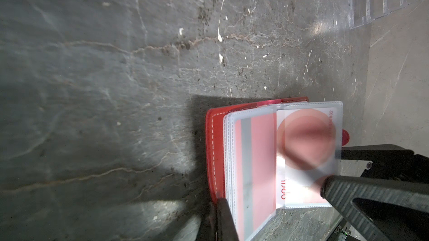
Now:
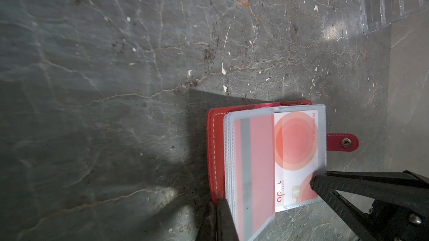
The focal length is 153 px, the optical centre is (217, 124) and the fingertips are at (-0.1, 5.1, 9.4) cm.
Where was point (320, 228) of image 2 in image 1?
[307, 215]
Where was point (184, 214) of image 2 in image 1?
[172, 199]
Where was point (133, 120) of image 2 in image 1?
[108, 79]
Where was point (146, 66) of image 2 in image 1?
[127, 11]
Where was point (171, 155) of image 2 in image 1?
[157, 128]
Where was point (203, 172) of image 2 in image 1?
[195, 151]
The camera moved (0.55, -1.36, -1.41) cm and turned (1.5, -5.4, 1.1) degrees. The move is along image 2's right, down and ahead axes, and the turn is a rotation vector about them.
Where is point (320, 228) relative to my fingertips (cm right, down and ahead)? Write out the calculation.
Same point in image 1: (307, 215)
Lens distortion: small
With the camera's turn undone = (307, 215) rotated by (-1.5, 5.4, -1.1) degrees = (331, 225)
Parallax in x = 331 - 320 = 11 px
Pixels from centre = 331 - 217 = 114 px
Depth = (focal length * move right - pixels from centre * move ahead) / parallax = (153 * 0.55 - 114 * (-1.41)) / 11 = (84.15 - (-160.74)) / 11 = 244.89 / 11 = 22.3 cm
Right of the camera ~ 15.0 cm
Down from the camera ~ 14.3 cm
From the fingertips = (right, down, depth) - fingertips = (15.0, 14.3, 22.3) - (-0.1, 5.1, 9.4) = (15.1, 9.2, 12.9) cm
Is that point where the fingertips would close? no
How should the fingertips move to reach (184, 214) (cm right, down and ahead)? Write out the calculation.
Same point in image 1: (172, 199)
Lens distortion: small, but non-square pixels can throw off triangulation
Depth ~ 10.2 cm
Right of the camera ~ -2.2 cm
Down from the camera ~ 5.6 cm
From the fingertips = (right, down, depth) - fingertips = (-2.2, 5.6, 10.2) - (-0.1, 5.1, 9.4) = (-2.1, 0.5, 0.8) cm
Is that point where the fingertips would close? maybe
